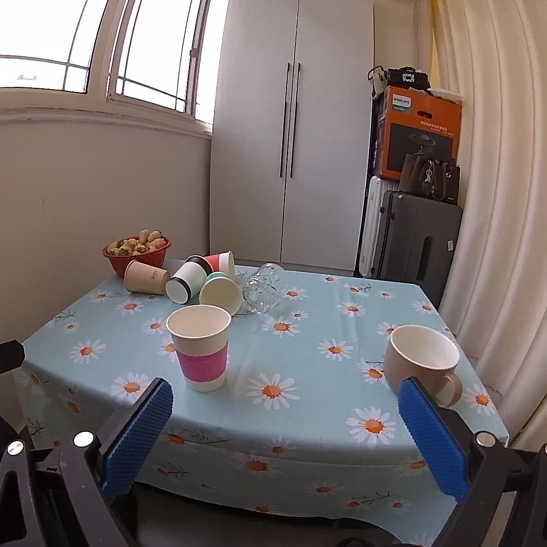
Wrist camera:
### From the camera's view, which side of the pink-banded paper cup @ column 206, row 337 should I push, left or right, to slide it toward the beige mug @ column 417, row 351?
left

### If the arm swaps the places of the pink-banded paper cup and the beige mug, which way does the beige mug travel in the image, right or left?
left

